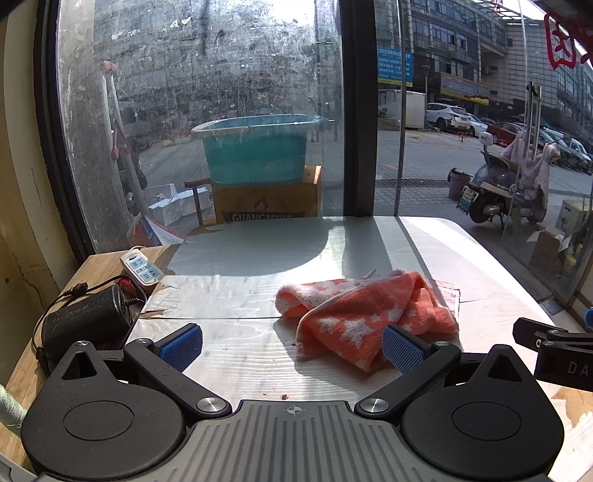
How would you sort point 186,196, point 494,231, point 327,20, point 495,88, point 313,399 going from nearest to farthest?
point 313,399
point 327,20
point 186,196
point 494,231
point 495,88

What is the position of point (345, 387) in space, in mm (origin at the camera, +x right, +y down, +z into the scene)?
(56, 138, 271)

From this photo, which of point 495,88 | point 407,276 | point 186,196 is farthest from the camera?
point 495,88

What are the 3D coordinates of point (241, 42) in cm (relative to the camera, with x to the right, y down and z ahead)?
(-11.1, -45.9, 45.3)

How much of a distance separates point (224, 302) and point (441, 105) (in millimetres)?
6259

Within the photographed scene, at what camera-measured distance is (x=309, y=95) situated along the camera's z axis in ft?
1.765

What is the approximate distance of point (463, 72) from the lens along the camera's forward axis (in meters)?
3.851

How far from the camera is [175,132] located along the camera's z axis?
0.545 meters

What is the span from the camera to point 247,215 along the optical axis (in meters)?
0.777

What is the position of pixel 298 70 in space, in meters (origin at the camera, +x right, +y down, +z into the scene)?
(0.011, -0.406, 0.503)

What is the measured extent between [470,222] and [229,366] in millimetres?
2764

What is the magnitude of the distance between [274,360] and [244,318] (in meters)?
0.083

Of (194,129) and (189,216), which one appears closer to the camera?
(194,129)

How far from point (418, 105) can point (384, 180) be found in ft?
18.965

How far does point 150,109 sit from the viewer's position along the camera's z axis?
19.78 inches

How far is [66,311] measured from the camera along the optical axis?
33.9 centimetres

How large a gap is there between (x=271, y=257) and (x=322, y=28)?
0.514 metres

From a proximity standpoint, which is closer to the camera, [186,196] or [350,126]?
[350,126]

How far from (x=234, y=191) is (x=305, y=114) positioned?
0.912 ft

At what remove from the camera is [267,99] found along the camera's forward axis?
53.3 centimetres

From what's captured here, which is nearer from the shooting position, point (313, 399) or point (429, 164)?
point (313, 399)

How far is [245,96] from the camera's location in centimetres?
52.3

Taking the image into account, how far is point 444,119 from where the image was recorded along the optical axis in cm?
471.0
